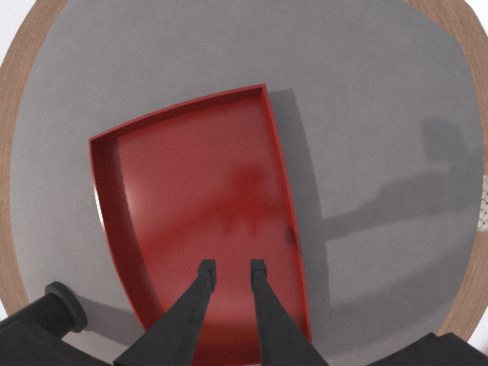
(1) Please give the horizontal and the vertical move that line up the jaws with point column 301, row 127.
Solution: 5.9 cm right / 10.7 cm up
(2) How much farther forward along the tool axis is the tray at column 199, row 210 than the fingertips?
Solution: about 5.1 cm
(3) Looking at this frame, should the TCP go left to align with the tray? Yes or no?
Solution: yes
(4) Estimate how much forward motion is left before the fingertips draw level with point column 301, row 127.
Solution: about 4.8 cm
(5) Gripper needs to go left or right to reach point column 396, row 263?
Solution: right
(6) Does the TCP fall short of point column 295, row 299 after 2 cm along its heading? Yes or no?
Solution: yes
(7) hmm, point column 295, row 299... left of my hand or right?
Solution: right
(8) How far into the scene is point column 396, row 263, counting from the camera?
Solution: about 16.9 cm
